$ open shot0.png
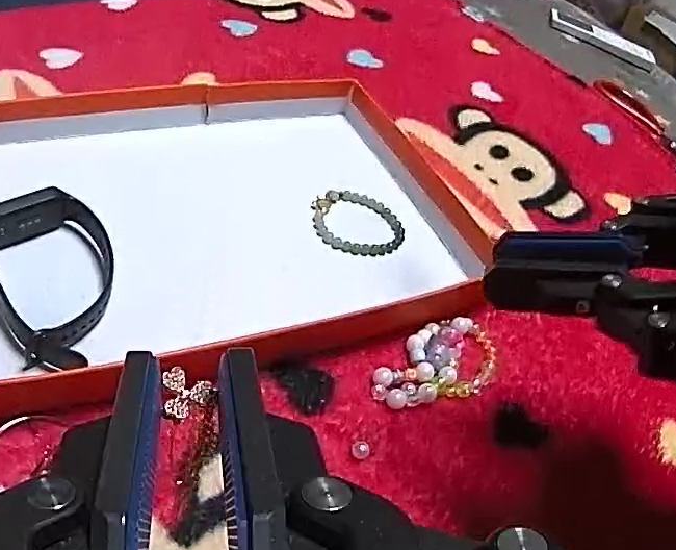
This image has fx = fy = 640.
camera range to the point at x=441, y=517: 10.7 inches
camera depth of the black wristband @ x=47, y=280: 11.5 inches
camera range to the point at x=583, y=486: 11.9 inches
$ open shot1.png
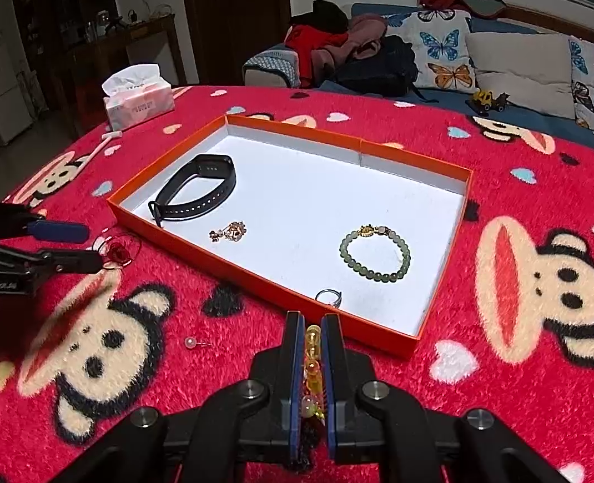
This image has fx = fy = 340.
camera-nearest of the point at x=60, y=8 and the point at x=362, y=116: The point at x=362, y=116
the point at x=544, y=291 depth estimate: 8.4 inches
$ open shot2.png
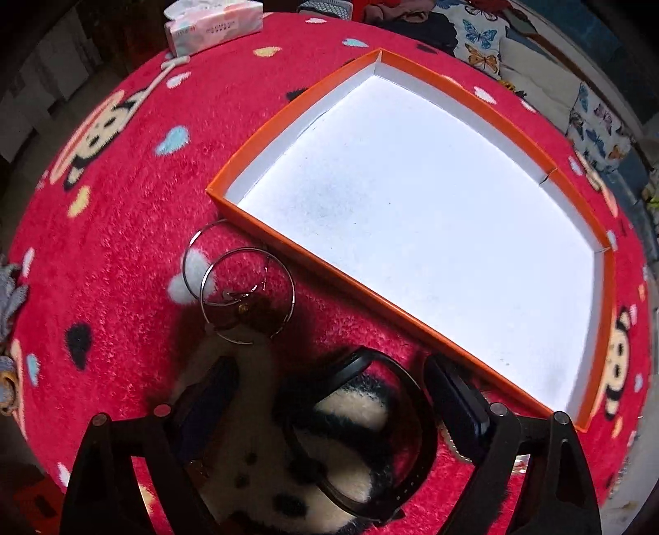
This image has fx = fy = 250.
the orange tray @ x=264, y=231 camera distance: 3.9 inches
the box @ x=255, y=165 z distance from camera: 4.8 inches
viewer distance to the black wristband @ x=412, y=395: 4.6 inches
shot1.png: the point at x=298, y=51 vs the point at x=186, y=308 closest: The point at x=186, y=308
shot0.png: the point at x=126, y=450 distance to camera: 3.5 inches
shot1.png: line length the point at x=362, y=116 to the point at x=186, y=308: 13.6 inches
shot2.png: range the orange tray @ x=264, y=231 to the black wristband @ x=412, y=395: 4.2 inches
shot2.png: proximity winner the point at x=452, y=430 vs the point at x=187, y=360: The point at x=452, y=430
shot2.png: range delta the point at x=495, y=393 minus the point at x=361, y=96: -1.3 inches
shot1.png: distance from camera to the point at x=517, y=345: 7.4 inches
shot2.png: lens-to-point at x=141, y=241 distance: 4.8 inches
